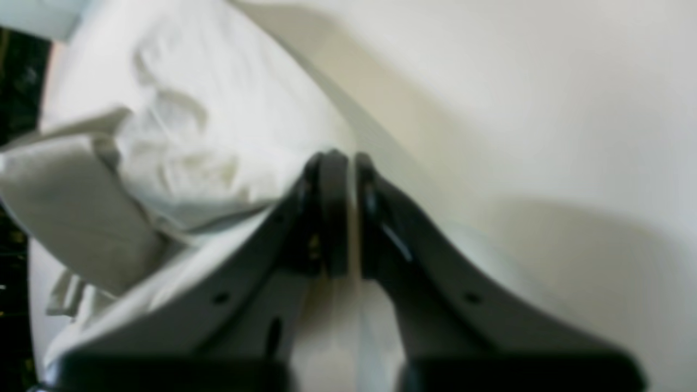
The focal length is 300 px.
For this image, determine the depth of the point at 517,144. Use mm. 139
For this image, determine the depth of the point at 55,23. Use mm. 558
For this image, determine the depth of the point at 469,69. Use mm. 156
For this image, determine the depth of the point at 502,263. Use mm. 137
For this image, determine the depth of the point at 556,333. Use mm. 49
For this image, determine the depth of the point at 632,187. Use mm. 113
